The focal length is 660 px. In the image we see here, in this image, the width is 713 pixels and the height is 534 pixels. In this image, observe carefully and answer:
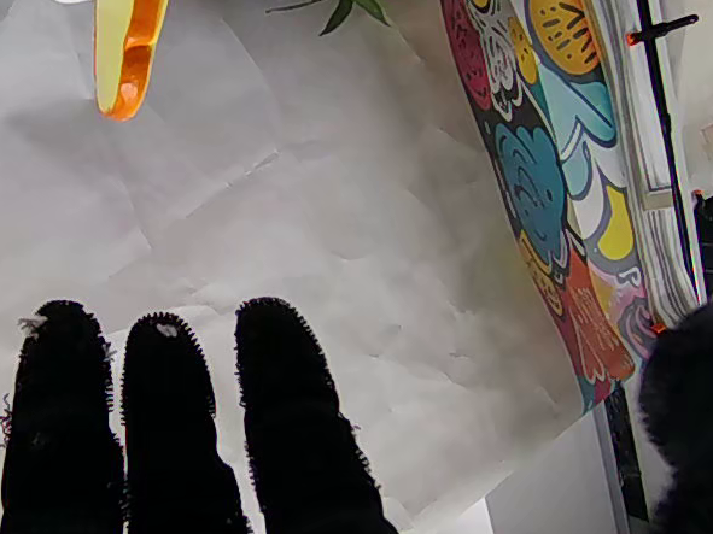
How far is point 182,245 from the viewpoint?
0.884 metres

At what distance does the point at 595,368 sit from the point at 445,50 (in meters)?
0.628

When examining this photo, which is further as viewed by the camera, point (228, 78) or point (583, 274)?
point (583, 274)

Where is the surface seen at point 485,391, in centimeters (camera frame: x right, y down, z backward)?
(19.9, 20.1, -114.4)

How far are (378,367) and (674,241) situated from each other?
75.0 centimetres

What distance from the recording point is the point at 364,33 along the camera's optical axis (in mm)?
1066

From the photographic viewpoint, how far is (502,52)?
123.8 cm

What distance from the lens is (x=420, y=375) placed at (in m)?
1.056

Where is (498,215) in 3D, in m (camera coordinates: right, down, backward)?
(0.234, -0.090, -1.217)

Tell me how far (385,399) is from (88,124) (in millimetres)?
586

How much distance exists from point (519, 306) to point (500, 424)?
8.01 inches

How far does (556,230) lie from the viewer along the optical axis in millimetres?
1298

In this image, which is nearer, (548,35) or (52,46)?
(52,46)

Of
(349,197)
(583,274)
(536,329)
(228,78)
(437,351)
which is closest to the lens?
(228,78)

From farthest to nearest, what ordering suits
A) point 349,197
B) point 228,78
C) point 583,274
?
1. point 583,274
2. point 349,197
3. point 228,78

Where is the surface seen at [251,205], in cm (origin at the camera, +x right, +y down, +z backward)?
(-15.1, -8.8, -93.2)

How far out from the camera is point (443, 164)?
3.733 ft

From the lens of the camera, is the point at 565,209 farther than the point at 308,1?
Yes

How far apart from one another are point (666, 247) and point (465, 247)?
501mm

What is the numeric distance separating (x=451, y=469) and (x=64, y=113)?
0.793 metres

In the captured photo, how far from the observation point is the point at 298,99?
0.991 meters

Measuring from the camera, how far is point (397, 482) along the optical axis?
1.020 m

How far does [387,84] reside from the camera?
3.538 feet
